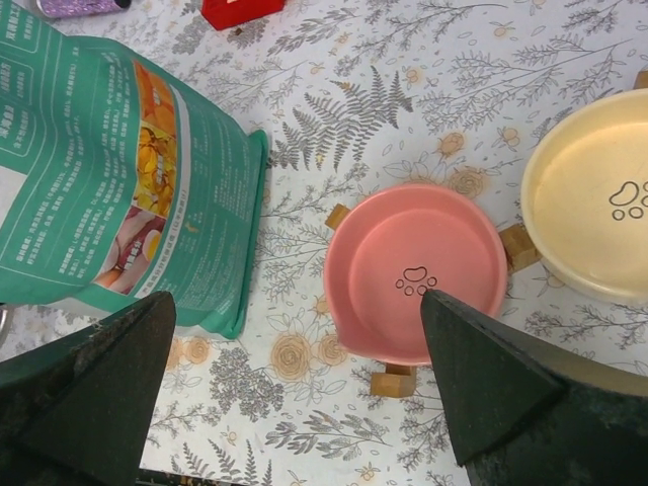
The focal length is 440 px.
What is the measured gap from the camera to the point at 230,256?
0.371 m

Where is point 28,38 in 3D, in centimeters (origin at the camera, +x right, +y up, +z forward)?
(-16.9, 11.7, 24.1)

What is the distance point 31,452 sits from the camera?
0.227ft

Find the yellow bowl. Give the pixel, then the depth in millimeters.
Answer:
[631, 192], 286 millimeters

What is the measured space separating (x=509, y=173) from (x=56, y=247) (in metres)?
0.321

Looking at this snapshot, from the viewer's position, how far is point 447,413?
0.427 ft

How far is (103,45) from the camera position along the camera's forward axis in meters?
0.285

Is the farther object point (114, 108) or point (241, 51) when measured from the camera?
point (241, 51)

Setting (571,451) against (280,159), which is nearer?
(571,451)

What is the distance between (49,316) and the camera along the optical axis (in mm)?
544

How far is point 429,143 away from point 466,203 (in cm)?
10.1

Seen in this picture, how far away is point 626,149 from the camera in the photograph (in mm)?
292

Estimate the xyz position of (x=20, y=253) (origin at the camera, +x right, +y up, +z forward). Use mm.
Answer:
(-169, -6, 233)

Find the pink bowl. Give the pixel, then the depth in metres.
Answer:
(413, 271), 0.334 metres

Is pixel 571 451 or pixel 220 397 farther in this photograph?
pixel 220 397

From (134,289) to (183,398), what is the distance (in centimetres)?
17.8

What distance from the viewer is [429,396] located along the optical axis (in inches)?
12.94

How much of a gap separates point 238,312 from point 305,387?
0.093m

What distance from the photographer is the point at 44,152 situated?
22.3 centimetres
